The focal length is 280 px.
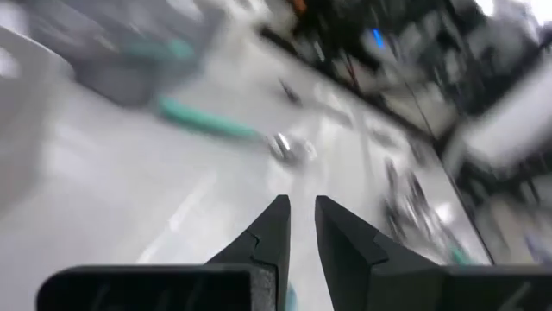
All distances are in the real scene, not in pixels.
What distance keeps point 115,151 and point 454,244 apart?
16.41 inches

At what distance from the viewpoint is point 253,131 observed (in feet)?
1.088

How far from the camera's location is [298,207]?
0.910 feet

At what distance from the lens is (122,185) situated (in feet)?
0.667

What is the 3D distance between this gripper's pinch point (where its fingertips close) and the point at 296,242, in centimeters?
14.6

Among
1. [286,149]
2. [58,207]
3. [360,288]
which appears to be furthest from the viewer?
[286,149]

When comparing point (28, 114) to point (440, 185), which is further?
point (440, 185)

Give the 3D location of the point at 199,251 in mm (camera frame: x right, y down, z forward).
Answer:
(-56, 66, 197)

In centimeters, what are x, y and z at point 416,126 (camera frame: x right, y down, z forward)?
(29.3, -6.7, 59.1)

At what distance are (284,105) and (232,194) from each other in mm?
207

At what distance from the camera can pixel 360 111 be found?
55.7cm

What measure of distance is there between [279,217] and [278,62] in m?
0.490

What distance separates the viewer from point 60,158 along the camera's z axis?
195 millimetres

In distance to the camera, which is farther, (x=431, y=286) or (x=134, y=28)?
(x=134, y=28)

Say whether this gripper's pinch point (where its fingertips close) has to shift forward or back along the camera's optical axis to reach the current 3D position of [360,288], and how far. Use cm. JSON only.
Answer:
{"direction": "back", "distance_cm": 4.5}

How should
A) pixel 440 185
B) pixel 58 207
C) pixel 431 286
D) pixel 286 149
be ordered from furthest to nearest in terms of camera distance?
pixel 440 185
pixel 286 149
pixel 58 207
pixel 431 286

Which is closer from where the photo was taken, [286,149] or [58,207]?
[58,207]

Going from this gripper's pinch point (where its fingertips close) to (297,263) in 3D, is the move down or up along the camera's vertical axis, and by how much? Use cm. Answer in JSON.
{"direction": "down", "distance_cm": 6.8}

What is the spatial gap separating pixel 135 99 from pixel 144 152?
7.1cm

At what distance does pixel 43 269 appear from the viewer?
148mm

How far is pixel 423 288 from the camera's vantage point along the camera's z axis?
4.1cm

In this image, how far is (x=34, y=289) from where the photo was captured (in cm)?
14.1

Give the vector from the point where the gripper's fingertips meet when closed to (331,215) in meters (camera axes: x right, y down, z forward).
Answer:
(0.006, -0.002, -0.025)

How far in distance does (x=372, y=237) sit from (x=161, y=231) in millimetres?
165

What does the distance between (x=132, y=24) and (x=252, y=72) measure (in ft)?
0.573

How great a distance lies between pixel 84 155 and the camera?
0.206m

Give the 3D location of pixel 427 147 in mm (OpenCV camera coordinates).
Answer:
(318, -23, 593)
